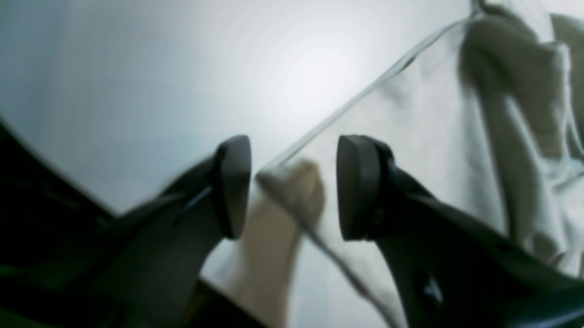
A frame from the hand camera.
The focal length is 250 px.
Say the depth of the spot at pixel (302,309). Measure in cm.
about 13.0 centimeters
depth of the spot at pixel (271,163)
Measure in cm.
about 12.8 centimeters
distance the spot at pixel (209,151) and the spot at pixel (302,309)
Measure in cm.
about 9.4 centimeters
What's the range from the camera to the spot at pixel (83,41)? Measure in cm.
about 10.4 centimeters
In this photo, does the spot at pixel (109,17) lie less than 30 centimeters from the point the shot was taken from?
yes
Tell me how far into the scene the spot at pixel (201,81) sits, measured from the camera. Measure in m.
about 0.119 meters
